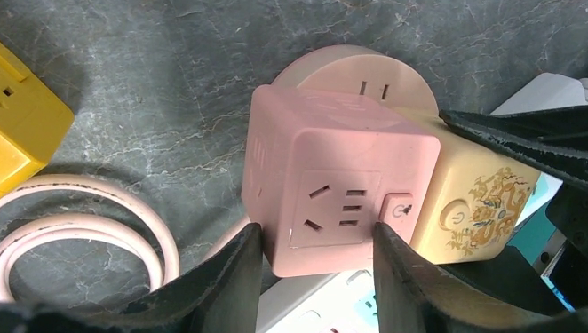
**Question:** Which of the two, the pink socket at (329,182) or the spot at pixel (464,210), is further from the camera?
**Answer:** The spot at pixel (464,210).

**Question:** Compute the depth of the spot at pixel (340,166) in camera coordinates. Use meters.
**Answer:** 0.129 m.

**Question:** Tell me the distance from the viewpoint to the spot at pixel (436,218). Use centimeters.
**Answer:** 15.2 cm.

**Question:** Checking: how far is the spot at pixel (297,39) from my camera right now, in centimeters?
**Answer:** 19.7 cm.

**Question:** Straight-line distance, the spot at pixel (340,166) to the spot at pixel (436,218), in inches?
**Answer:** 2.1 in.

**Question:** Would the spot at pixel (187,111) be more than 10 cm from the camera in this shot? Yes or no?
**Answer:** Yes.

